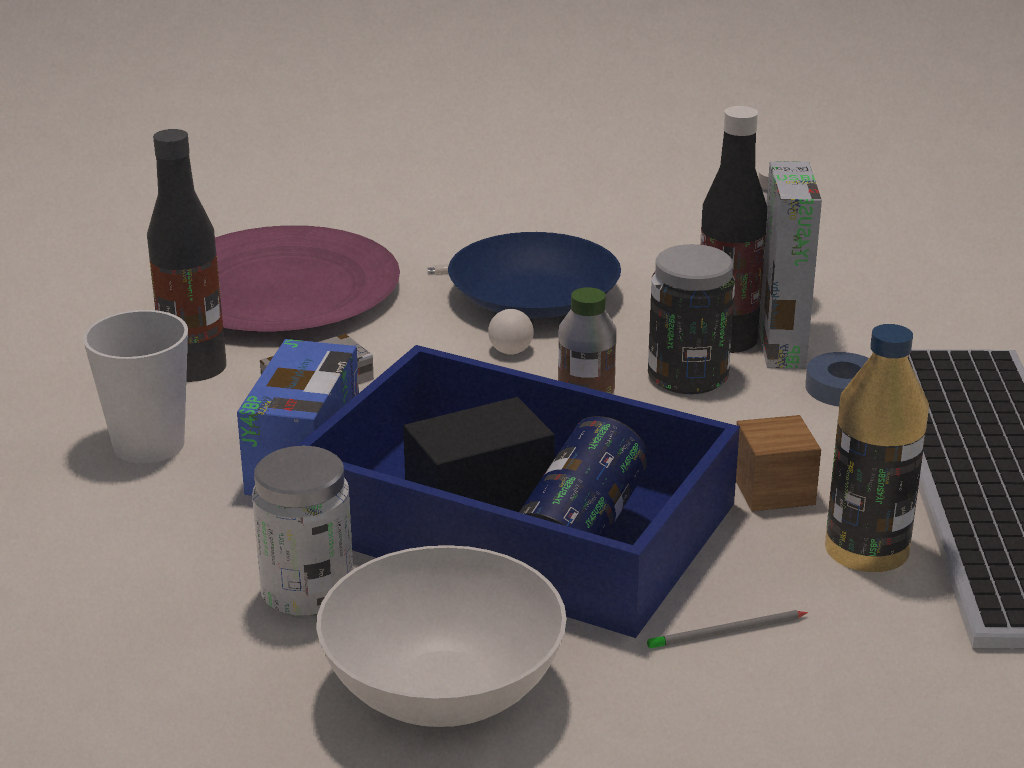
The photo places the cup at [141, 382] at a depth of 1.47 m.
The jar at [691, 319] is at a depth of 1.58 m.
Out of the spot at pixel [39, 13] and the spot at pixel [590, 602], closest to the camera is the spot at pixel [590, 602].
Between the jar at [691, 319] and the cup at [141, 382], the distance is 0.48 m.
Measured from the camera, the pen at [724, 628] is 1.31 m away.
